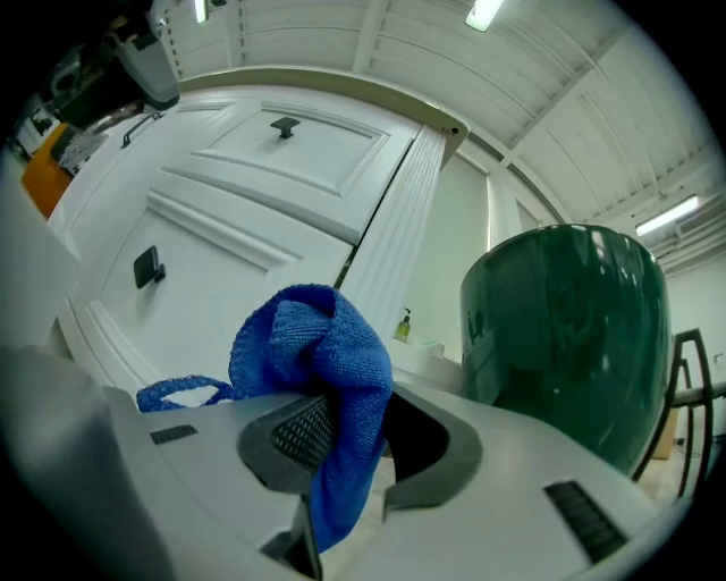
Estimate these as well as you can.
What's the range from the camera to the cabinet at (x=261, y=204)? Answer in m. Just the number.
0.134
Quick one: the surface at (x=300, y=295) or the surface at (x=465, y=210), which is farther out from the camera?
surface at (x=465, y=210)
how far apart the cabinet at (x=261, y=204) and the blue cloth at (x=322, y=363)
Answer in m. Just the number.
0.149
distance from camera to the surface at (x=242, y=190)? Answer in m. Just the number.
0.131
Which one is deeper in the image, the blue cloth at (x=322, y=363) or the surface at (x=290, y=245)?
surface at (x=290, y=245)
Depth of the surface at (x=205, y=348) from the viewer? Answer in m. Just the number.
0.100
